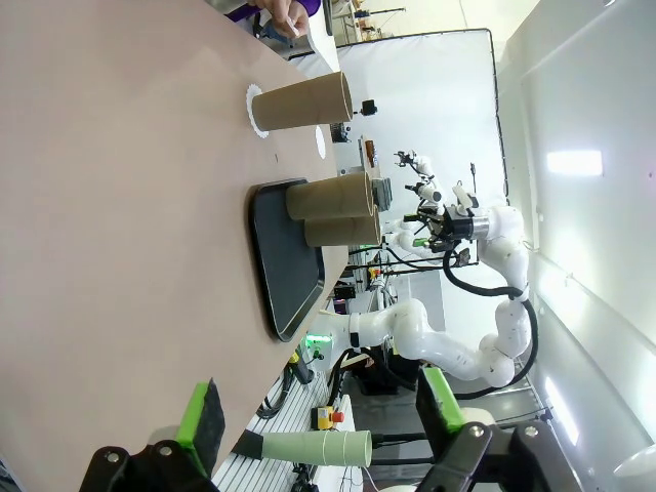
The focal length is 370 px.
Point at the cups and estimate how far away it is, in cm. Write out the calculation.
Position in the image: (328, 195)
Edges: (286, 201), (371, 193)
Size in the image = √((371 − 286)² + (201 − 193)²) = 85 px
Physical size ≈ 16.1 cm
Depth = focal length × physical size / size in the image = 370 × 16.1 / 85 = 70.1 cm
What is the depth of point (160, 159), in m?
0.347
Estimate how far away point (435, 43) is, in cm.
312.7
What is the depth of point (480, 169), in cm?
349.1
